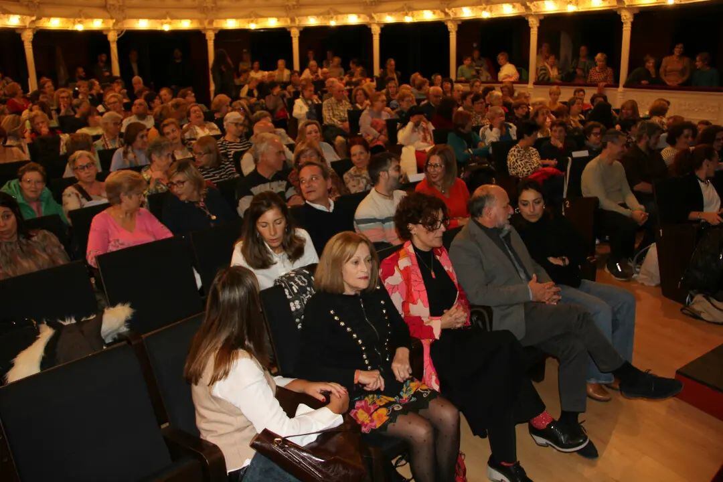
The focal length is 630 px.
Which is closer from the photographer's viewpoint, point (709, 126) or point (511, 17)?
point (709, 126)

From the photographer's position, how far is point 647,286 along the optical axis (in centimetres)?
513

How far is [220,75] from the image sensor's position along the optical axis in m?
12.7

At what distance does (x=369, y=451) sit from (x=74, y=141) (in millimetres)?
4528

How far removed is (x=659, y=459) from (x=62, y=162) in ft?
19.1

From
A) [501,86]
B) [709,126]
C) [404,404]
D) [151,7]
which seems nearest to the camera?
[404,404]

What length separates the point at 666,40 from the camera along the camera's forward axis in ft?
43.9

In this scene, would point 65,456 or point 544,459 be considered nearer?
point 65,456

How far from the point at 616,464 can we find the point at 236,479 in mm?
1814

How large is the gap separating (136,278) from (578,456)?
2.43 meters

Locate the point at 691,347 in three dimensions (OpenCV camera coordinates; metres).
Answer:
(2.12, 0.69, 4.06)

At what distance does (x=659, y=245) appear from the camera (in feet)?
15.9

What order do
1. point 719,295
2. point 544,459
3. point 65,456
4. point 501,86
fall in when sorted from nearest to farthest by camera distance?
1. point 65,456
2. point 544,459
3. point 719,295
4. point 501,86

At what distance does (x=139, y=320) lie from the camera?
3.41 m

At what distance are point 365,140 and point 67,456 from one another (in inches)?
145

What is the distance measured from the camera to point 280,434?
2080 mm

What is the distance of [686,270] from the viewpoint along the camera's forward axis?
457cm

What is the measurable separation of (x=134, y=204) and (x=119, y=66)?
46.6ft

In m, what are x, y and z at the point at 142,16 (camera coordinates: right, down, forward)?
(-5.13, -5.27, 14.81)

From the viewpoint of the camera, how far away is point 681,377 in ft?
11.3

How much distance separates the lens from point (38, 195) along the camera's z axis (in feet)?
14.6

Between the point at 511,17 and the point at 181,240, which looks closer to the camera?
the point at 181,240

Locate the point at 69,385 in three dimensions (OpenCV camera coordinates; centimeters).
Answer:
(-97, 48, 209)
